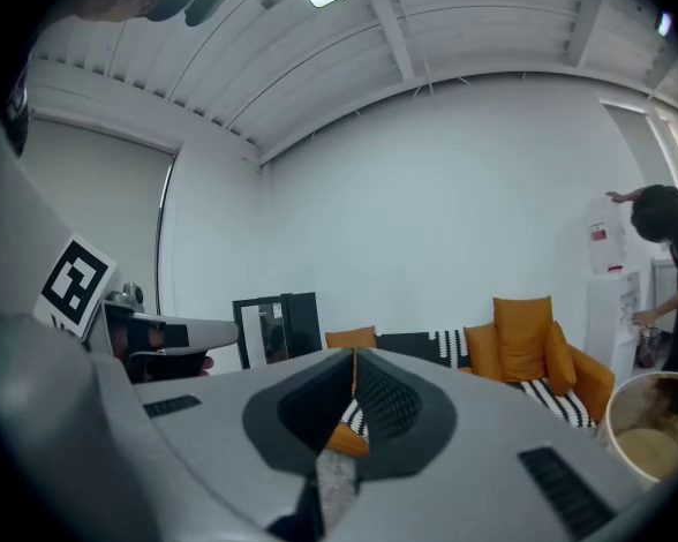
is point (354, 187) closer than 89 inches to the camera yes
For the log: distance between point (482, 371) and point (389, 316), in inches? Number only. 27.3
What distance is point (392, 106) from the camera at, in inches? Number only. 47.2
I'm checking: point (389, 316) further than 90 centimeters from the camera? yes
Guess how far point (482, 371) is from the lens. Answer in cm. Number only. 68.9
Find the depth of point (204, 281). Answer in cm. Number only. 131.4
